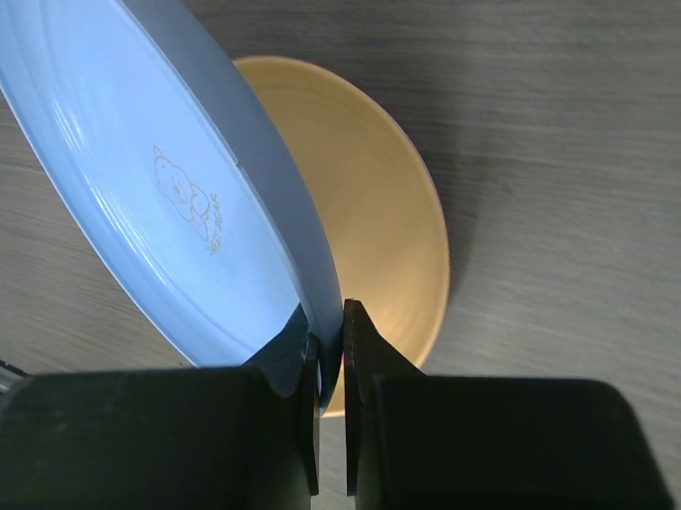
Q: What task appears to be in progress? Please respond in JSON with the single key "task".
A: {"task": "using a gripper to hold a blue plate above a tan plate"}
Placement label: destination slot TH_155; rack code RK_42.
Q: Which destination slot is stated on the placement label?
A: Slot TH_155
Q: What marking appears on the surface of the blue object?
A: It bears a line drawing of a bear-like animal with some lettering beside it.
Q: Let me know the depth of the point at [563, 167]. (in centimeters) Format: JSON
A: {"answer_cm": 19.1}
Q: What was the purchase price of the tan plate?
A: The price of the tan plate cannot be determined from the photo.
